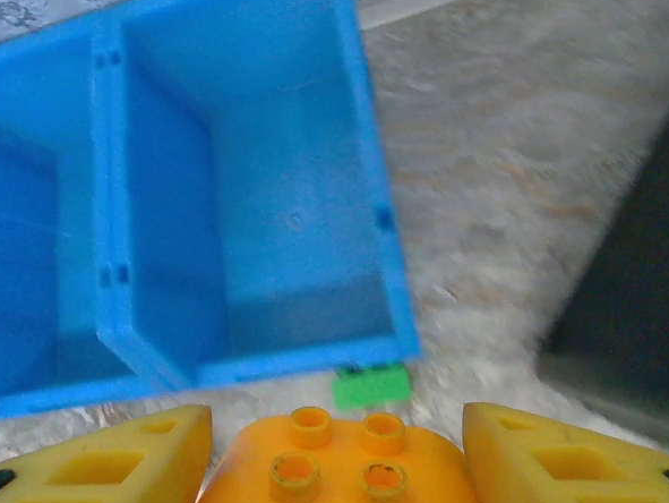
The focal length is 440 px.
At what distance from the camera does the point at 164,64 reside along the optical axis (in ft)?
1.000

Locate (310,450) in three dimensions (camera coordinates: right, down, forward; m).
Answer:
(-0.004, 0.037, 0.082)

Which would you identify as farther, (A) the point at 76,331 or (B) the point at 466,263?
(A) the point at 76,331

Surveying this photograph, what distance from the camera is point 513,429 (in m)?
0.076

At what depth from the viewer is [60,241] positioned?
376mm

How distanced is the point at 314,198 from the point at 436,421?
179 millimetres

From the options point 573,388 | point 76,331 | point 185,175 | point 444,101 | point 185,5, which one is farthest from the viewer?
point 76,331

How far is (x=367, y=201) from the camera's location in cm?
32.7

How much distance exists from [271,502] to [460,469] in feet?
0.124

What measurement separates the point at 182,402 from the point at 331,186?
0.198 metres

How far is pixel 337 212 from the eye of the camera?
1.082ft

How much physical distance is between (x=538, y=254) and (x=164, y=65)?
28.7 cm

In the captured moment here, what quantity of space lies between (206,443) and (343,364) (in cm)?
17.1

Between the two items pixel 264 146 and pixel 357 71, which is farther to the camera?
pixel 264 146

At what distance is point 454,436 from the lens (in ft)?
0.935

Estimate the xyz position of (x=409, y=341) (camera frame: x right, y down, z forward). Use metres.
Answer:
(0.040, 0.049, 0.238)

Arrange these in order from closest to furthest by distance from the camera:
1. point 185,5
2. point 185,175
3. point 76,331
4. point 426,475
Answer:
point 426,475, point 185,5, point 185,175, point 76,331

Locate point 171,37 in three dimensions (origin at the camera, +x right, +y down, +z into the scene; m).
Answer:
(-0.107, -0.140, 0.288)

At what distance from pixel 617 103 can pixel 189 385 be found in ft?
1.121

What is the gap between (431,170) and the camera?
325 millimetres

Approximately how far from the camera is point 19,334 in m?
0.322

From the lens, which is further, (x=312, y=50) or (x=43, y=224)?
(x=43, y=224)

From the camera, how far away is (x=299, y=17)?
0.947 feet
